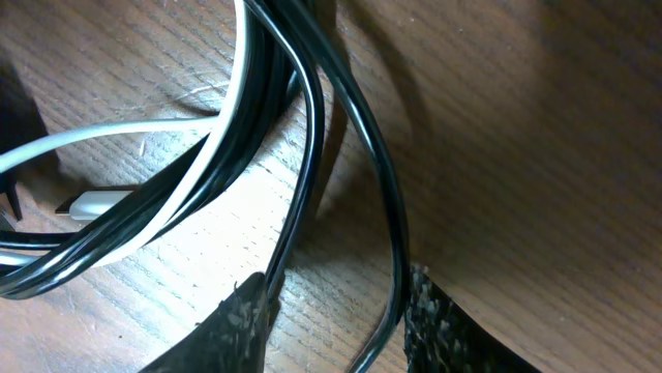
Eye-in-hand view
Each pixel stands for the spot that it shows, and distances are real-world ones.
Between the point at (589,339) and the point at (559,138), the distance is six centimetres.
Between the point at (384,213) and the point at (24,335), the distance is fourteen centimetres.
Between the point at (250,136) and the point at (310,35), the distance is three centimetres.
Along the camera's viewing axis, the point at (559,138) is eight centimetres out.
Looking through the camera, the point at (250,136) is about eight centimetres away.
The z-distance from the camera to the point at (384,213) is ten centimetres.
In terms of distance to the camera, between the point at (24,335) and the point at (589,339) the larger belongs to the point at (24,335).
